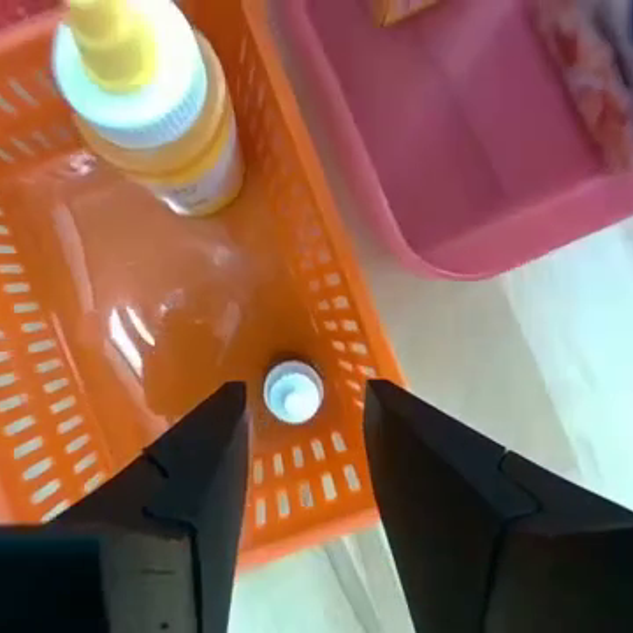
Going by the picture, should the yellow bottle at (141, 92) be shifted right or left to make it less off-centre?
right

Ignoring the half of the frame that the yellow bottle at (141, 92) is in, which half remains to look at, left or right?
right

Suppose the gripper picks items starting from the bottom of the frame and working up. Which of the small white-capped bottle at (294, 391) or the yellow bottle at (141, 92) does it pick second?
the yellow bottle

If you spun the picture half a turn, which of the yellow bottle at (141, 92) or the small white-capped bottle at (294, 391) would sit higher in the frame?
the small white-capped bottle

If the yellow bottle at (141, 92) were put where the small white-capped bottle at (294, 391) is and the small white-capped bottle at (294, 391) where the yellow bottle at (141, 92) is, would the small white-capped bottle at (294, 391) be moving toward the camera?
yes

